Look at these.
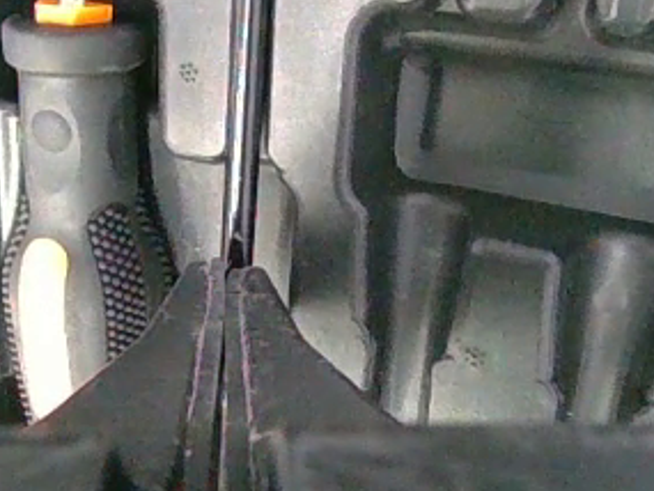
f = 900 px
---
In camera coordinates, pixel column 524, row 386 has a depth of 140 mm.
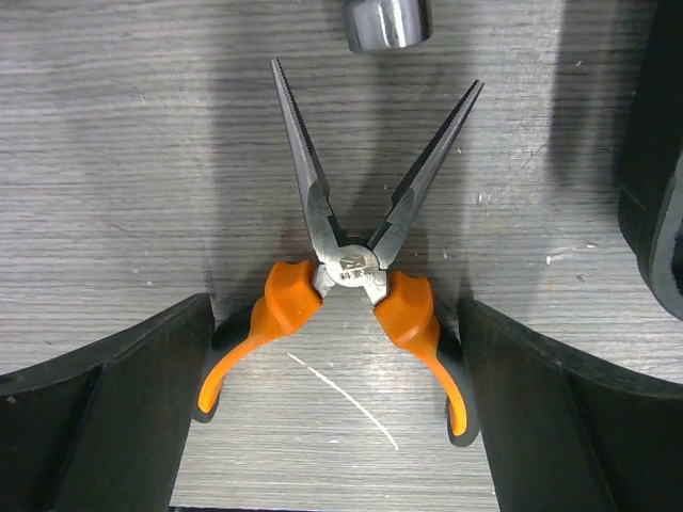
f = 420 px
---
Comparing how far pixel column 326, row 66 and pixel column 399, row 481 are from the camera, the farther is pixel column 399, row 481.
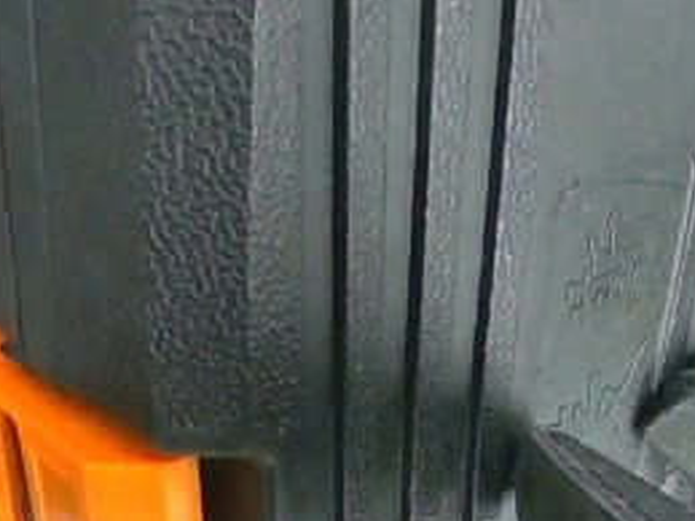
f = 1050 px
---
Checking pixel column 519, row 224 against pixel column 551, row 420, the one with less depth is pixel column 519, row 224.
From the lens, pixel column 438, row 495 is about 135 mm away.
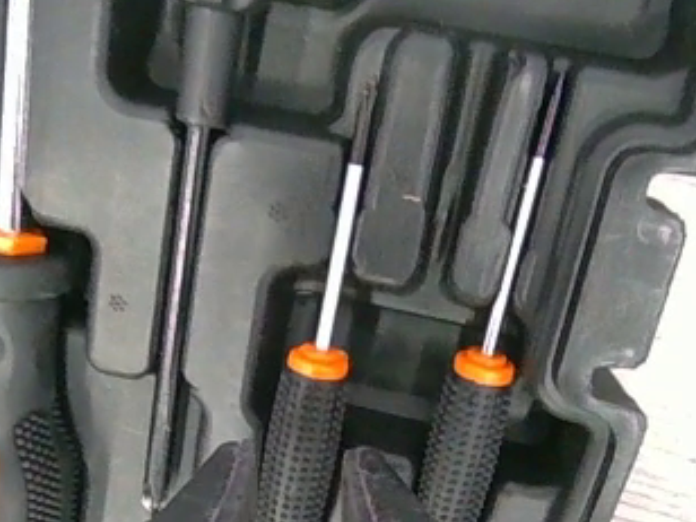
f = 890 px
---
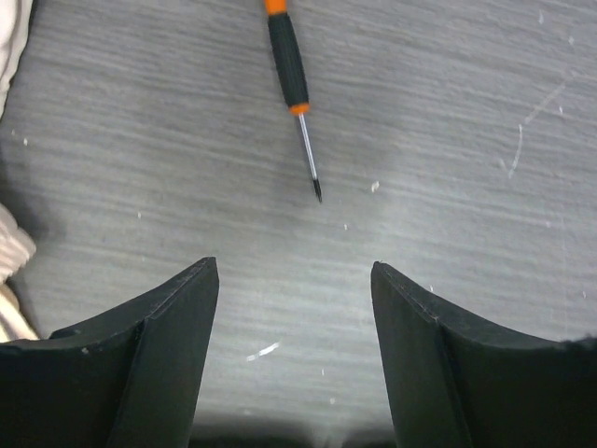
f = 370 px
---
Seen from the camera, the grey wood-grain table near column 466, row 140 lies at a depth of 202 mm.
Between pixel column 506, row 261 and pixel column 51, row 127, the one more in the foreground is pixel column 51, row 127.
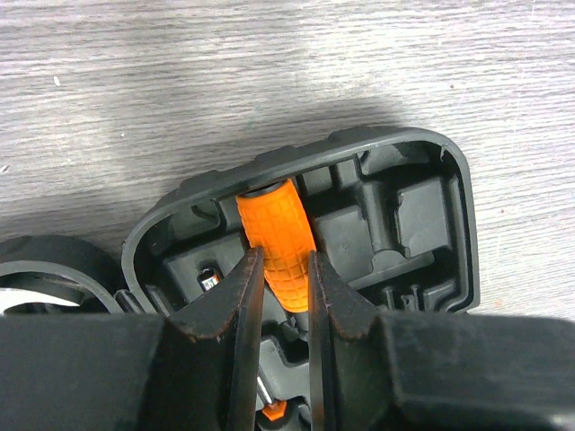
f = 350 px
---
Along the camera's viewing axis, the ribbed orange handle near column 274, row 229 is 140 mm out.
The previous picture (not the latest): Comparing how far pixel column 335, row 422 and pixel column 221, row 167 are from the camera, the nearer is pixel column 221, row 167.
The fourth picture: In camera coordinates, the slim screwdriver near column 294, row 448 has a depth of 166 mm.
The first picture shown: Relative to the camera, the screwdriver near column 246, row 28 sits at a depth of 131 mm.
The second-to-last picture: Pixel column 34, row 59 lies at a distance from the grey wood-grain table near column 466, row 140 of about 226 mm.
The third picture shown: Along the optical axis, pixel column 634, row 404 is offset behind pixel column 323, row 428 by 48 mm.
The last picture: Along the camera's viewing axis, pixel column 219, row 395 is 60 mm out.
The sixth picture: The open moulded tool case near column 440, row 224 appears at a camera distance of 159 mm.
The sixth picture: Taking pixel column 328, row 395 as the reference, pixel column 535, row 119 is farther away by 110 mm.
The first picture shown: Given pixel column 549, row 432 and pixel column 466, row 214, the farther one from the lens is pixel column 466, row 214.
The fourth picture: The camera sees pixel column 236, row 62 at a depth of 157 mm.
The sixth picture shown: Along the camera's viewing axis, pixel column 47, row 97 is 130 mm out.
